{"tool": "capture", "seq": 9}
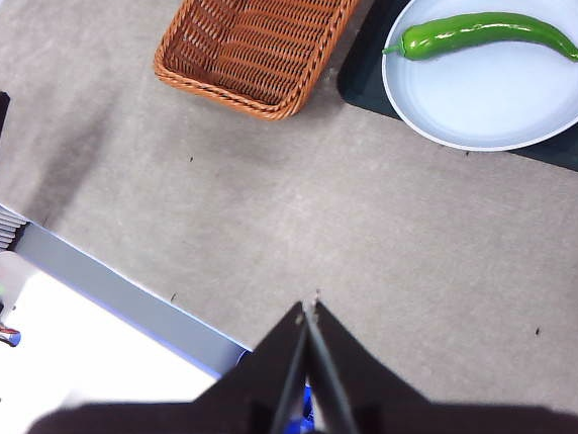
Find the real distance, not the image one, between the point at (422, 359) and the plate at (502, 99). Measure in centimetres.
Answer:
24.3
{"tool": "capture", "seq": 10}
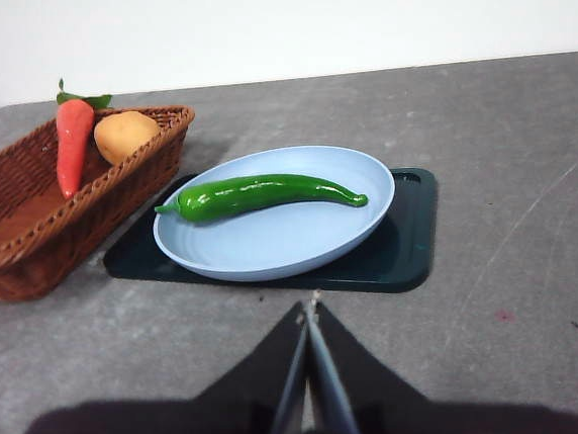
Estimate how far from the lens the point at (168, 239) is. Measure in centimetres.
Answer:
36.9
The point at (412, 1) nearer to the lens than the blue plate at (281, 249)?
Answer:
no
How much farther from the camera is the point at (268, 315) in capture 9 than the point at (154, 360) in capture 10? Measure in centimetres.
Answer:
15.0
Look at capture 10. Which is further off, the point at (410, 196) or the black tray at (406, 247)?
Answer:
point at (410, 196)
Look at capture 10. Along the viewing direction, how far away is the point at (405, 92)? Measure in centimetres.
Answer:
60.5
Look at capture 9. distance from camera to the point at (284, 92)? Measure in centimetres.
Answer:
49.1
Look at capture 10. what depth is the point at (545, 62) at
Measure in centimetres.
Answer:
59.8
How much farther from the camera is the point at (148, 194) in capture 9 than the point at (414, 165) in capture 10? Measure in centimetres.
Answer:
10.2
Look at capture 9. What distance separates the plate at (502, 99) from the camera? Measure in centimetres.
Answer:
41.0
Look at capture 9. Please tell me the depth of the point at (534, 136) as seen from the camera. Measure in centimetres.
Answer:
37.7
